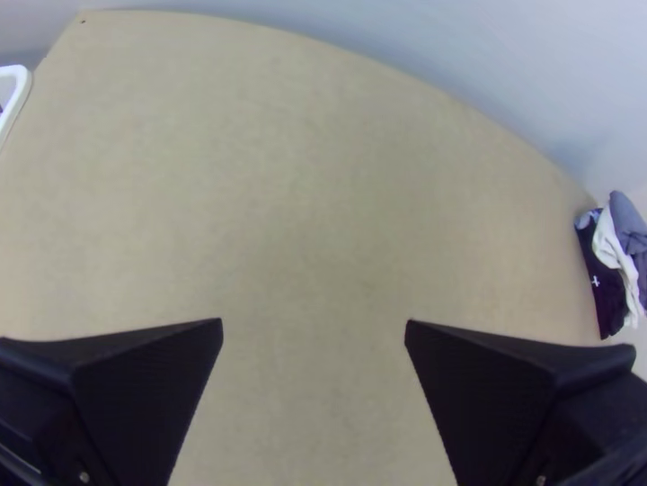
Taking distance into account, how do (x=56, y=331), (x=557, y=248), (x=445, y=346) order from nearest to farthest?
1. (x=445, y=346)
2. (x=56, y=331)
3. (x=557, y=248)

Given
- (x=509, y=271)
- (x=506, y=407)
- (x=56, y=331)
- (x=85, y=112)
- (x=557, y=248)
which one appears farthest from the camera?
(x=557, y=248)

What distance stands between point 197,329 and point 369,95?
1.176 feet

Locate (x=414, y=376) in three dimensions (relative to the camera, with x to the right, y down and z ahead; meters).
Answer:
(0.094, 0.136, 0.287)

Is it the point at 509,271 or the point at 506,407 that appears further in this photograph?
the point at 509,271

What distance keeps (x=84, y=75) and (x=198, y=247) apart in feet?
0.827

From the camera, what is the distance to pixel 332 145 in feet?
1.042

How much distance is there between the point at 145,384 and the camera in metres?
0.060

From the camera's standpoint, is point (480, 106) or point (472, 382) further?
point (480, 106)

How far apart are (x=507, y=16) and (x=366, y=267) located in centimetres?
40.6

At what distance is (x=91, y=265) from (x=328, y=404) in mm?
238

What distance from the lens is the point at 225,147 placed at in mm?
273

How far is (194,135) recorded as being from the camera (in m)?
0.265

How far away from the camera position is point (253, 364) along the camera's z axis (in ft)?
0.776

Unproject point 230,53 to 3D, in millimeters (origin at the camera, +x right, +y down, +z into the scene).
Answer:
(-106, -222, 303)

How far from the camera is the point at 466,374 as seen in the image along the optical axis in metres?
0.064

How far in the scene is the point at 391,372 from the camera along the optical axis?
0.279 m

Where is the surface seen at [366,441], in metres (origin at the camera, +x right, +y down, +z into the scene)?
(0.043, 0.189, 0.252)

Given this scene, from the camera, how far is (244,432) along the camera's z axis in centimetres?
21.8

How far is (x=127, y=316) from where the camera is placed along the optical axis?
0.208 meters

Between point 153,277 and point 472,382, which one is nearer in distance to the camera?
point 472,382

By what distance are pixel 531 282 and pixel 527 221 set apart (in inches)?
3.92

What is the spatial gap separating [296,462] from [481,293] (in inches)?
11.18
